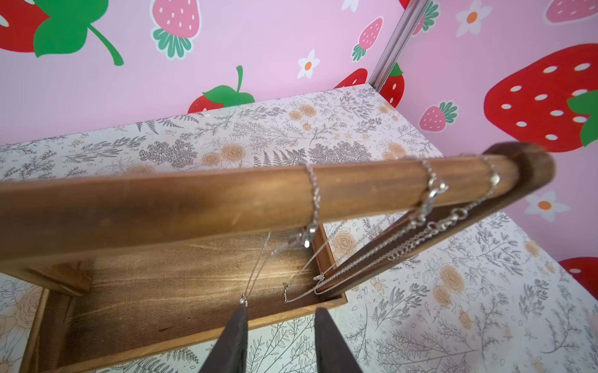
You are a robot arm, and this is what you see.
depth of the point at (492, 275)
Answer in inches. About 14.8 in.
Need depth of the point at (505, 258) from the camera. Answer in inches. About 15.9 in.
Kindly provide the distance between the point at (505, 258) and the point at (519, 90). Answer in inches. About 12.2 in.
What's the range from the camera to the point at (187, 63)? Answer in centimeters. About 36.0 cm.
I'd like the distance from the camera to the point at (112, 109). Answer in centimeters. About 34.1 cm.
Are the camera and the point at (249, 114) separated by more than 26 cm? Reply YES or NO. YES.
